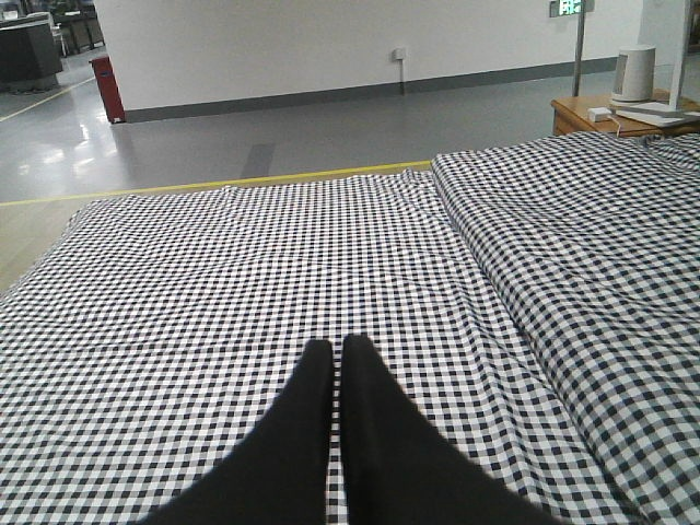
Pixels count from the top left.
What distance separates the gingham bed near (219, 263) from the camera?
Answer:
About 1154 millimetres.
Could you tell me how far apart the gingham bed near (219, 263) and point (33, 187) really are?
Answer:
About 2904 millimetres apart.
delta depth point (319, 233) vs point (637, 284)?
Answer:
Estimated 450 millimetres.
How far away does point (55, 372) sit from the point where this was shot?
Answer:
867 millimetres, roughly.
